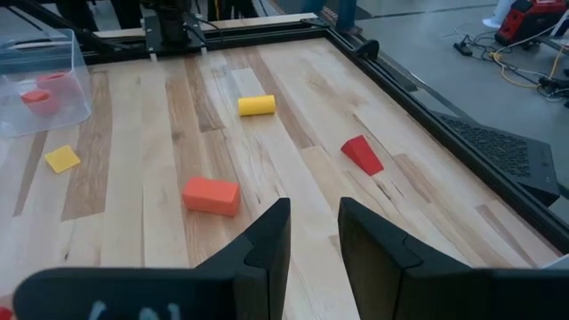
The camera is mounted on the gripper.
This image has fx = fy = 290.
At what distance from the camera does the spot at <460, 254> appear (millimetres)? approximately 324 millimetres
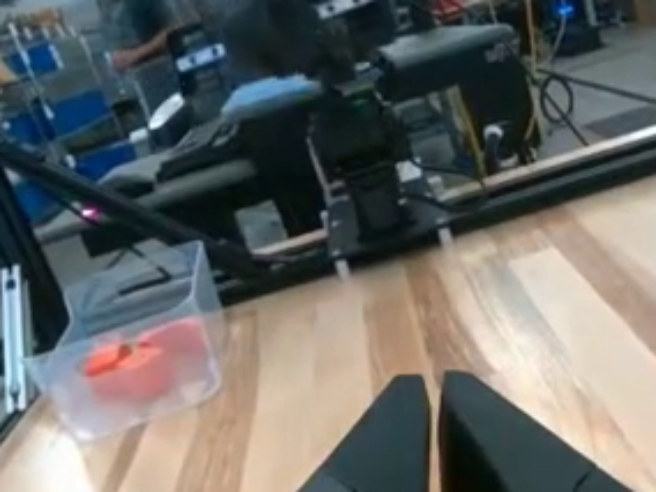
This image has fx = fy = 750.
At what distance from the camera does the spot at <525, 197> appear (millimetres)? approximately 758 millimetres
